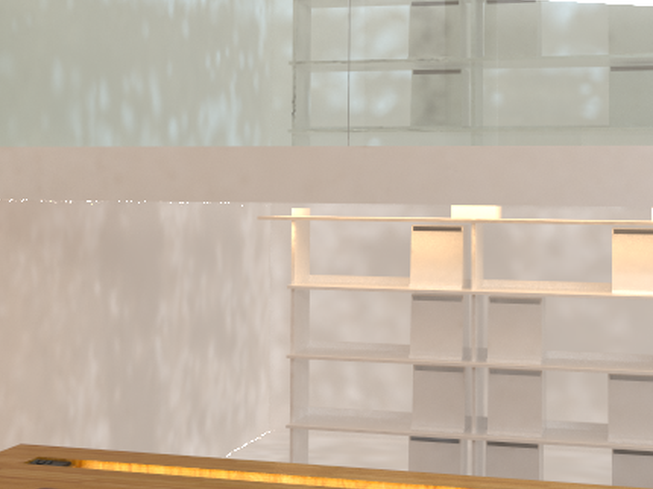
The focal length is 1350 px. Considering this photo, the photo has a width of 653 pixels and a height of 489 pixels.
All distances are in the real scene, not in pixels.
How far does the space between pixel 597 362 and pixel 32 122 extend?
2.83 meters

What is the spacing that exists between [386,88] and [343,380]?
5.72 meters

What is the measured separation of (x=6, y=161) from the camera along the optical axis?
5.57 meters

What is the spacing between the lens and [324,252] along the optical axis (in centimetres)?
1077

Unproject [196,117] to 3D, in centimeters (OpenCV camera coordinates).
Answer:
(-53, -52, 548)

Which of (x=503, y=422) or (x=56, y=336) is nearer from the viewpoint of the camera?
(x=503, y=422)

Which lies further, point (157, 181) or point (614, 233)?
point (614, 233)

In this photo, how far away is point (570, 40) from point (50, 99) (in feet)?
7.08

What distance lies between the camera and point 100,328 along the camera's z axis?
24.9 ft

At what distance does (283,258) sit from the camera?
427 inches

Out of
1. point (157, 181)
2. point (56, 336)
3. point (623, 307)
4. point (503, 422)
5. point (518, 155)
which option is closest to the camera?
point (518, 155)

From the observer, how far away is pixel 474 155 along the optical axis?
5104 millimetres

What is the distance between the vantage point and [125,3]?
5.54m

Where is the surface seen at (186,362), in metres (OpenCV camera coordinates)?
(-0.93, 0.77, 8.97)

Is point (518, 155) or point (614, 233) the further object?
point (614, 233)

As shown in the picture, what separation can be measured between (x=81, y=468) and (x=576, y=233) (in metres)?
7.50

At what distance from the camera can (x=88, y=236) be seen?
24.2 feet

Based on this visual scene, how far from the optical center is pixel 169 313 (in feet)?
28.4

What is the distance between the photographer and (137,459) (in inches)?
133

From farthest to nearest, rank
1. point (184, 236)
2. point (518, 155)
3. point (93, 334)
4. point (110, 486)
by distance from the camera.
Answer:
1. point (184, 236)
2. point (93, 334)
3. point (518, 155)
4. point (110, 486)

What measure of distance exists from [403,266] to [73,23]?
5408 millimetres

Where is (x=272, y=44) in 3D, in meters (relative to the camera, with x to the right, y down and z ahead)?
(-0.22, -0.81, 5.39)

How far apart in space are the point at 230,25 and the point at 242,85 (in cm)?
26
